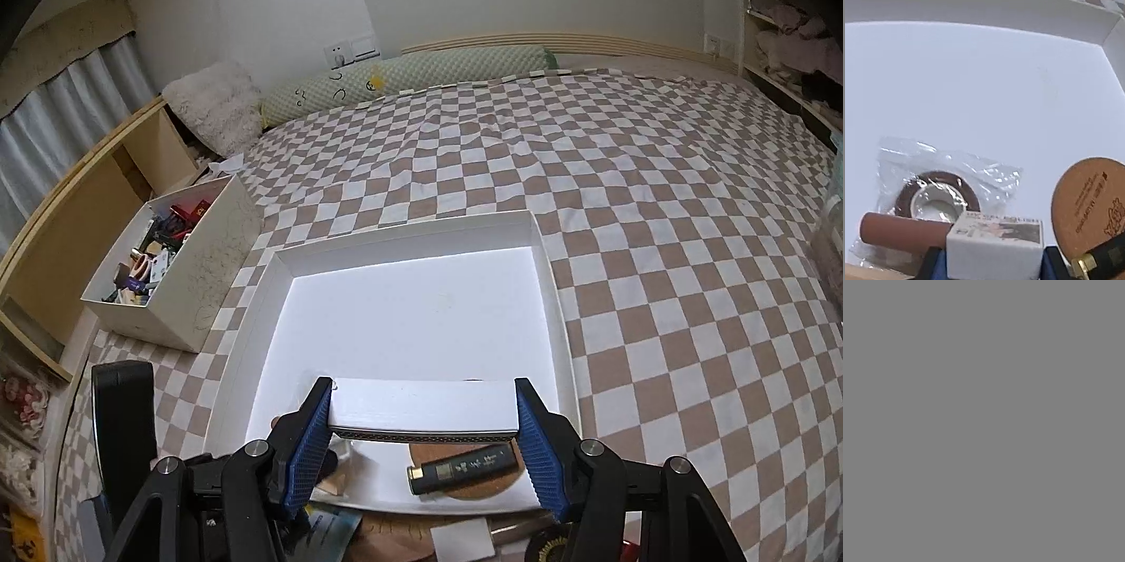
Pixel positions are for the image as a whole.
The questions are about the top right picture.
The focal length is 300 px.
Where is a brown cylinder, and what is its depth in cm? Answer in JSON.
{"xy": [906, 233], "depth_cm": 12.9}
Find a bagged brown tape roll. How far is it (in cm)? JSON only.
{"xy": [940, 194], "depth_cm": 15.7}
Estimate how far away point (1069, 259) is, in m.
0.185
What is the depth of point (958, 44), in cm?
25.0
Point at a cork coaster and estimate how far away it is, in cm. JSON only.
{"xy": [1106, 201], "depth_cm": 20.5}
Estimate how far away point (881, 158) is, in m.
0.184
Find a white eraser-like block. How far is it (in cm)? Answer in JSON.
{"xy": [994, 250], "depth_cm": 11.1}
